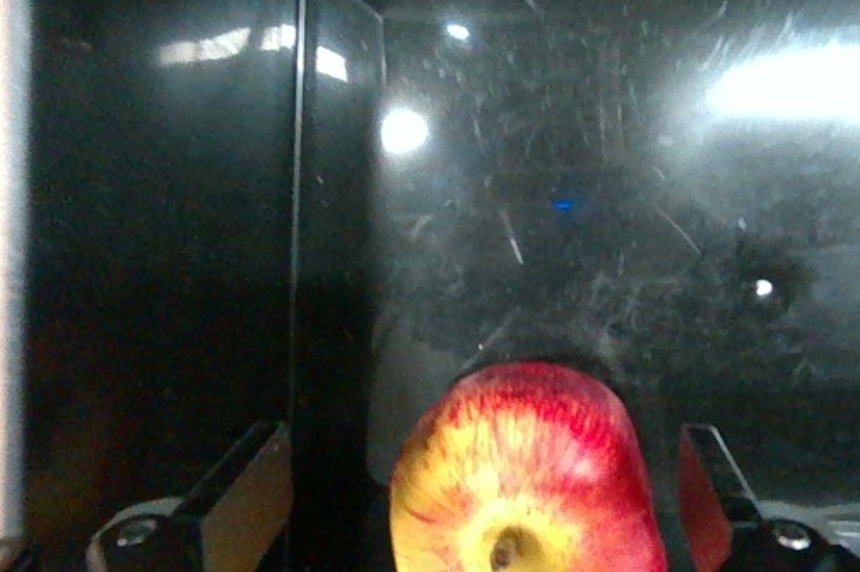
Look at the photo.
Figure out the distance from the fingertips to the apple near [518, 496].

0.02 meters, roughly.

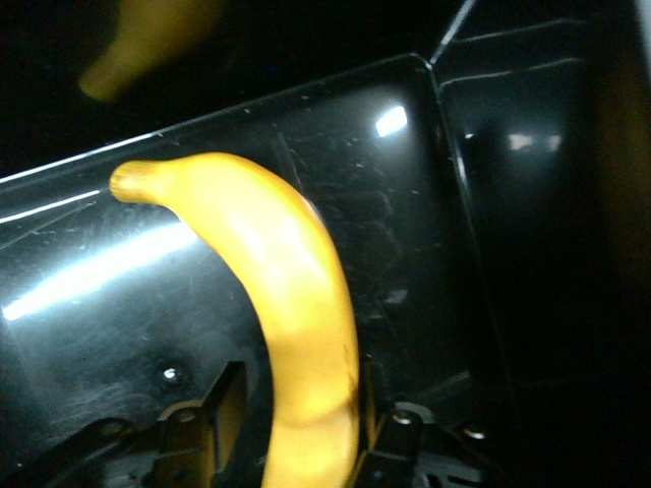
Figure out the distance from the fingertips to the banana near [247, 212].

0.08 meters, roughly.

